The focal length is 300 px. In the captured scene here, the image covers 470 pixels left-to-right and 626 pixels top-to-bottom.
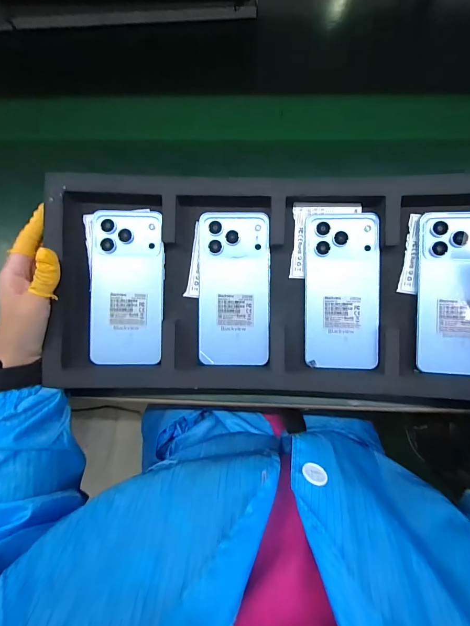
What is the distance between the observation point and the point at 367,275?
31.2 centimetres

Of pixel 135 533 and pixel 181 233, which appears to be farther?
pixel 181 233

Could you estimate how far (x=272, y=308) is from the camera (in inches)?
12.88

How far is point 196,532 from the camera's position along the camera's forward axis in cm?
22.7

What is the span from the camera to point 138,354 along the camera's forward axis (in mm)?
331

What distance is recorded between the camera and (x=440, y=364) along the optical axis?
0.31m

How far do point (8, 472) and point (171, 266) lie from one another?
0.25m

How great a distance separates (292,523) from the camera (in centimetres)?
23.2

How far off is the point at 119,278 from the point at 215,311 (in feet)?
0.36

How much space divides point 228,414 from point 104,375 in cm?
21.0

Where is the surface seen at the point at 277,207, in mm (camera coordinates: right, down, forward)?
(44, -113, 301)

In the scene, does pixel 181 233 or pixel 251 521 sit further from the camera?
pixel 181 233

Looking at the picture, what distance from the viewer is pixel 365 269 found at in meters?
0.31

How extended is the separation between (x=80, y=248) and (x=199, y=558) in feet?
0.95

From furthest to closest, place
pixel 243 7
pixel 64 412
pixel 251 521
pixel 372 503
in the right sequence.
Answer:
pixel 243 7 > pixel 64 412 > pixel 372 503 > pixel 251 521

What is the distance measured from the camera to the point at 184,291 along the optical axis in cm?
33.6

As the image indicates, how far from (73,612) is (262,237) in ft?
1.00

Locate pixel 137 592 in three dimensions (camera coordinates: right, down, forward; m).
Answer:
(-0.058, 0.164, 0.204)

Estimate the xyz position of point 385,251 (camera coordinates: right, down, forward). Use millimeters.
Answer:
(158, -68, 307)

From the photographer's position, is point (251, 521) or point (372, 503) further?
point (372, 503)

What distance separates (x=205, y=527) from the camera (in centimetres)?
22.8

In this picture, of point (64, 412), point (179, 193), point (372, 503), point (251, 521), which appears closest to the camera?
point (251, 521)

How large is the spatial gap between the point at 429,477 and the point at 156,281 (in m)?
0.58
